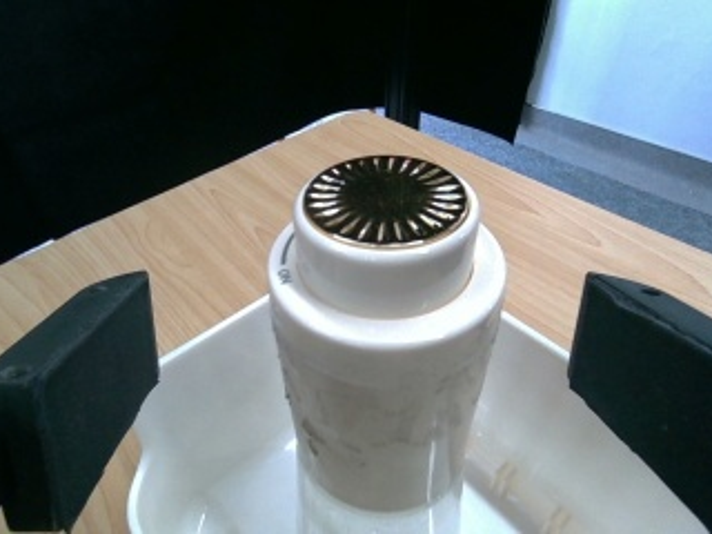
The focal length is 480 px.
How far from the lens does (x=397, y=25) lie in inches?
51.89

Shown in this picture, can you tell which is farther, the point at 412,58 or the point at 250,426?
the point at 412,58

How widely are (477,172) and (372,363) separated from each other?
0.372m

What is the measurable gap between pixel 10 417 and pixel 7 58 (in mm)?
1075

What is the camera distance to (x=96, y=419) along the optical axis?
7.0 centimetres

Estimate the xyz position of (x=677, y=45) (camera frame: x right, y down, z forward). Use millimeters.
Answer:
(851, -589, 1348)

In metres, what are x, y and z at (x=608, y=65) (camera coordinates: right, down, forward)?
(0.748, -0.600, 1.492)

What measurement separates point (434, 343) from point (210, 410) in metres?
0.144

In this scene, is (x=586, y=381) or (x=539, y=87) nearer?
(x=586, y=381)

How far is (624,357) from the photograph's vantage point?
8.5 centimetres

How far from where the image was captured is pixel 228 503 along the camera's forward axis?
21.5cm

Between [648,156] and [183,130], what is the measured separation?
135.5cm

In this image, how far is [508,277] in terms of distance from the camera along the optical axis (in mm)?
327

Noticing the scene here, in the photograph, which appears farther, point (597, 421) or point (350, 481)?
point (597, 421)

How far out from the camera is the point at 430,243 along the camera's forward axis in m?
0.075

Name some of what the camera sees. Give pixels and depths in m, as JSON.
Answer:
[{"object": "white jar", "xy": [383, 343], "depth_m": 0.077}]

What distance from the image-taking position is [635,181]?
1564 millimetres

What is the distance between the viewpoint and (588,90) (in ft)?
5.152
